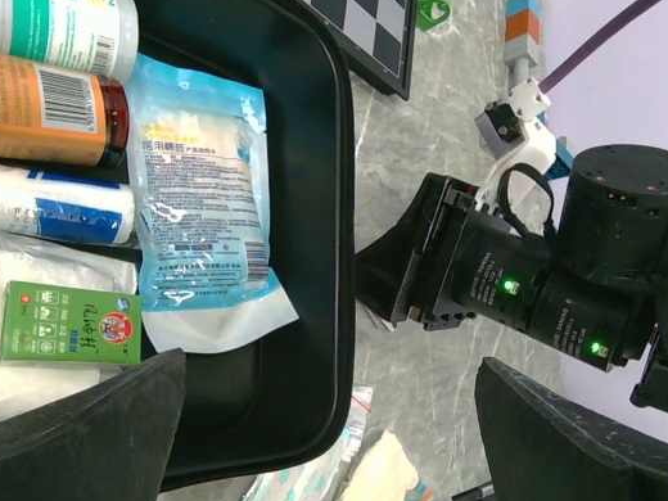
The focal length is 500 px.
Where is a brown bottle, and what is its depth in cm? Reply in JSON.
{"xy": [7, 105], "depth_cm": 20.7}
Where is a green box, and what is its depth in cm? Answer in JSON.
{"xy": [52, 324], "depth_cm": 22.1}
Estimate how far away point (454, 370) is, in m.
0.518
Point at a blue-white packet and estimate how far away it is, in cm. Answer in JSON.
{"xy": [215, 298], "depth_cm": 29.5}
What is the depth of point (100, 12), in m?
0.234
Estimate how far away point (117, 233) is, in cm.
24.9
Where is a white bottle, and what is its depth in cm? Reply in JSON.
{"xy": [86, 32], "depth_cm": 23.3}
